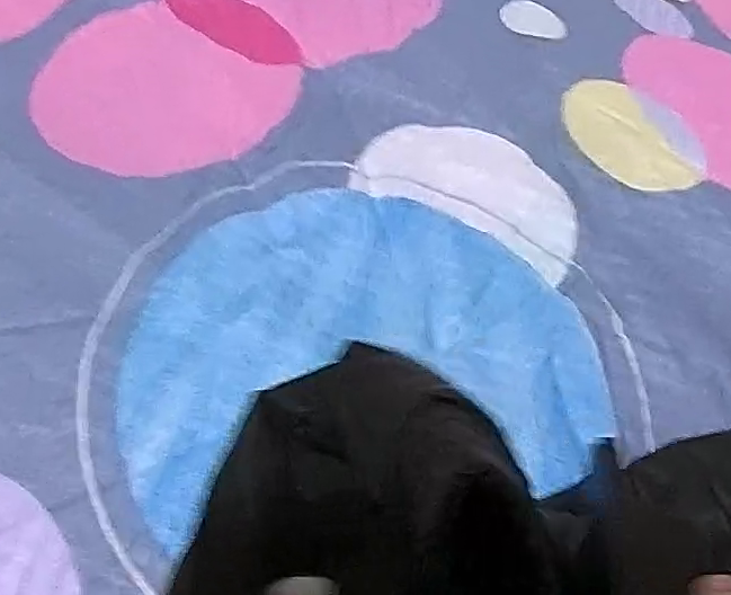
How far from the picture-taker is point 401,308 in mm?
206

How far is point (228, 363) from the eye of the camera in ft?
0.613

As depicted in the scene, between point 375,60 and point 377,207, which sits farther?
point 375,60

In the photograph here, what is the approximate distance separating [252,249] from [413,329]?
5.5 centimetres

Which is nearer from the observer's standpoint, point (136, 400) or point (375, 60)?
point (136, 400)

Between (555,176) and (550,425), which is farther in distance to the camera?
(555,176)

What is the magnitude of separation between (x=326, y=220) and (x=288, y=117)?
0.172ft

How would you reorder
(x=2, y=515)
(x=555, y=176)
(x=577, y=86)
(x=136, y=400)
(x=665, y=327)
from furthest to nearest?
(x=577, y=86) → (x=555, y=176) → (x=665, y=327) → (x=136, y=400) → (x=2, y=515)

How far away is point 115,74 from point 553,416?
206 millimetres

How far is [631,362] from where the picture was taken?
0.205m

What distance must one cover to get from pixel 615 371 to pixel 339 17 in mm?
196

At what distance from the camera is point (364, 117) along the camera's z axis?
255mm

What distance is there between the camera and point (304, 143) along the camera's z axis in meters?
0.243

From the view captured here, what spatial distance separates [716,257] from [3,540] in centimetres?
25.1

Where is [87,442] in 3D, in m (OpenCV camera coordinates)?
(-0.073, 0.036, 0.167)

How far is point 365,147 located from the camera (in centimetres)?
24.6

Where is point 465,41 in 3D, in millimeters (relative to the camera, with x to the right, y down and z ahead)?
(42, -115, 295)

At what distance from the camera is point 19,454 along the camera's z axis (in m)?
0.162

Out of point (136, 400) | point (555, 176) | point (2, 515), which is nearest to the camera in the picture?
point (2, 515)

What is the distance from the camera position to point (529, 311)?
212mm

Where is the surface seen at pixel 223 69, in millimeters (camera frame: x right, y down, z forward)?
(-59, -89, 263)

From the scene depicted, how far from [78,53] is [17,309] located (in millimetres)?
126

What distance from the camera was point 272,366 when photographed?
0.619 ft
